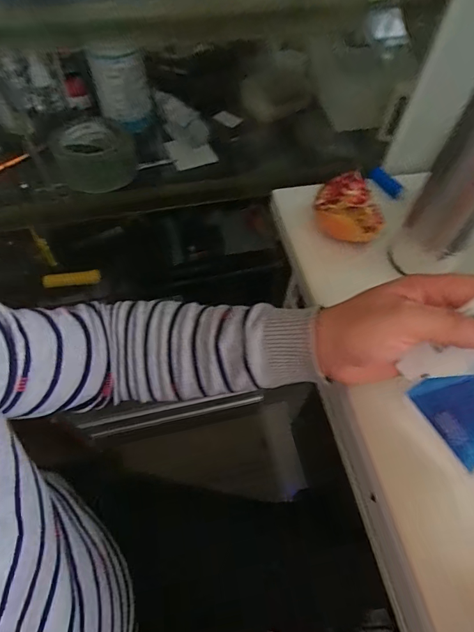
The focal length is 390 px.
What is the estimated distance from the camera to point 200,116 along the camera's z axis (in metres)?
0.573

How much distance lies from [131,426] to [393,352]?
0.858 meters

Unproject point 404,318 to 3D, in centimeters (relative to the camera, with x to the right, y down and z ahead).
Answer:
(10.8, 0.2, 25.2)

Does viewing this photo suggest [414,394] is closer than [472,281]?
No

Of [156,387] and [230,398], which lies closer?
[156,387]

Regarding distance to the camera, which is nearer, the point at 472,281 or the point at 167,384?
the point at 472,281

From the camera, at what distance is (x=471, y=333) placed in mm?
246

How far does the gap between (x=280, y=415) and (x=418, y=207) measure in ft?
2.605

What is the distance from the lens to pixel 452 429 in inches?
10.99

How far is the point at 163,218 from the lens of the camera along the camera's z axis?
2.463 ft

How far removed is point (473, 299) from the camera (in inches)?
10.45

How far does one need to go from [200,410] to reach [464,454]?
0.808 m

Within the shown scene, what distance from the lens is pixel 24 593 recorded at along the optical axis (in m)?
0.249

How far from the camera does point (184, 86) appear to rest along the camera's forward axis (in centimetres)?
66.4

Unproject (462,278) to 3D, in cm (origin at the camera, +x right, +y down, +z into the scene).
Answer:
(15.2, -2.5, 26.4)

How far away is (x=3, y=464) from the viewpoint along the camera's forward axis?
0.255m

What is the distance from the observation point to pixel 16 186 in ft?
1.679

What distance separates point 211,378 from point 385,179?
0.308 m

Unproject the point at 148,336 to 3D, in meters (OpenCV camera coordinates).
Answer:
(-0.077, 0.018, 0.340)

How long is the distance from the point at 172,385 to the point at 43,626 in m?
0.189

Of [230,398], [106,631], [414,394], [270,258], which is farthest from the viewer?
[230,398]

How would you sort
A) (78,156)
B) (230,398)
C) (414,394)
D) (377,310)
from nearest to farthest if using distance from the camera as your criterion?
(377,310)
(414,394)
(78,156)
(230,398)

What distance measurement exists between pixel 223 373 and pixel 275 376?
1.74 inches
